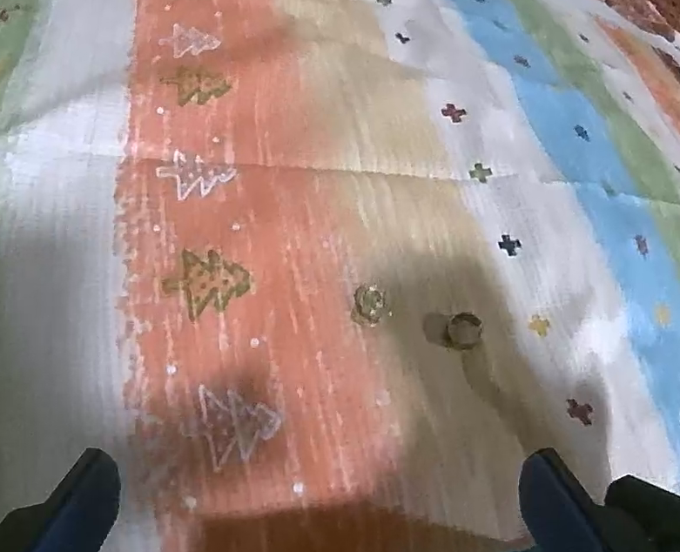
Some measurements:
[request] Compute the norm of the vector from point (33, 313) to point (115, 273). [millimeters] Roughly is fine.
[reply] 43 mm
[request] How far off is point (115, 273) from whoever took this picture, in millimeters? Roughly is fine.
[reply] 231 mm
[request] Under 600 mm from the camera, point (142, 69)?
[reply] Yes
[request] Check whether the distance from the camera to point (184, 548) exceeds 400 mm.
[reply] No
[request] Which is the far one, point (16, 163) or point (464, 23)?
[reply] Point (464, 23)
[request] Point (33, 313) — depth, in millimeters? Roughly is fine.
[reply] 206 mm
